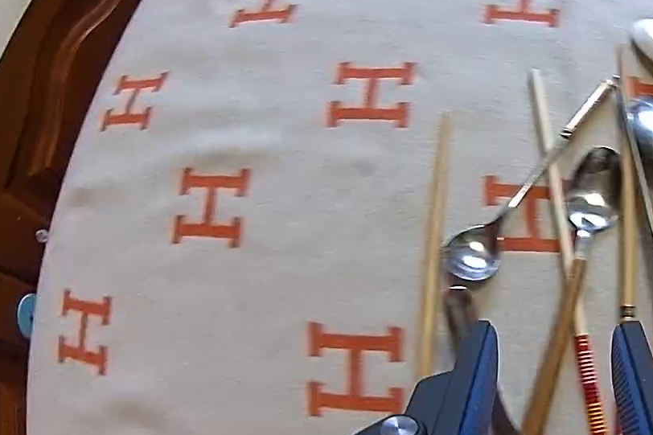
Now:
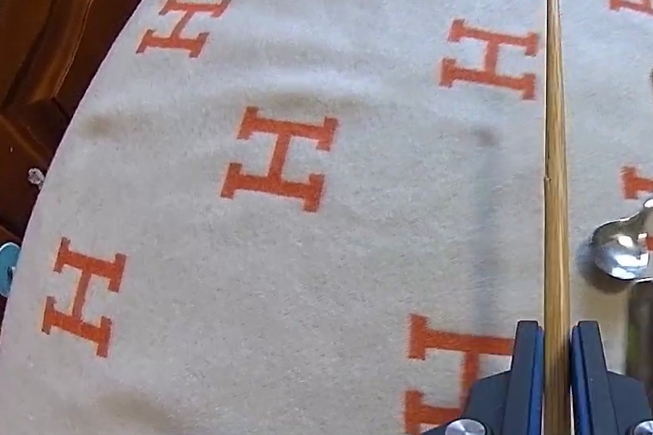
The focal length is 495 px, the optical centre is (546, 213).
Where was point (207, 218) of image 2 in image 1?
[163, 261]
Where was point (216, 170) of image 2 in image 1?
[167, 222]
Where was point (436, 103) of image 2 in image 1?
[324, 143]
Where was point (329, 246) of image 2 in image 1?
[248, 274]
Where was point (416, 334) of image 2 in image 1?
[313, 338]
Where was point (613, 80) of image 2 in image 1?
[483, 94]
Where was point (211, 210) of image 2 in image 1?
[166, 255]
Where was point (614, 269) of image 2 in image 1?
[465, 273]
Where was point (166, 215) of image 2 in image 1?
[136, 263]
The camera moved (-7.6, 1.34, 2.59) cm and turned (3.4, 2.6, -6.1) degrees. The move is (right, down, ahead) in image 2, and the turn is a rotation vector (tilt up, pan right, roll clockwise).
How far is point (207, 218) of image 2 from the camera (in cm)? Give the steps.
Match in image 1: (163, 261)
Lens distortion: too large to triangulate
Estimated depth ≈ 16.7 cm
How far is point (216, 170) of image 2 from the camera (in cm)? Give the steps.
Match in image 1: (167, 222)
Lens distortion: too large to triangulate
Estimated depth ≈ 17.5 cm
